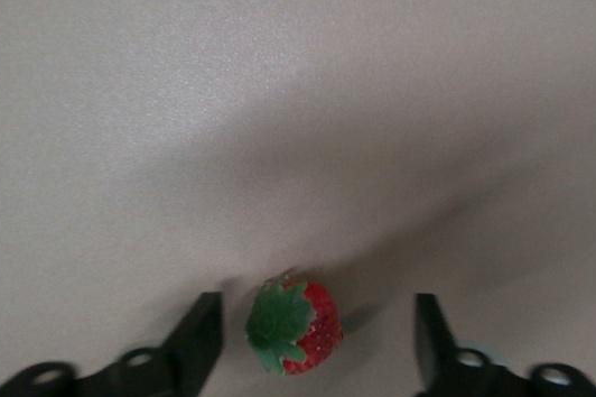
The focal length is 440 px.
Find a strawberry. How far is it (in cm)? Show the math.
Position in the image: (292, 330)
Opposite edges: (269, 282), (315, 365)
Apparent span = √((315 − 269)² + (365 − 282)²) = 95 px
Real span ≈ 3.2 cm
Depth = focal length × real span ÷ apparent span = 440 × 3.2 ÷ 95 = 14.8 cm
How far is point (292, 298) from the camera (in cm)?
14.9
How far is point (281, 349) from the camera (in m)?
0.14
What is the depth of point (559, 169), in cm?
16.8
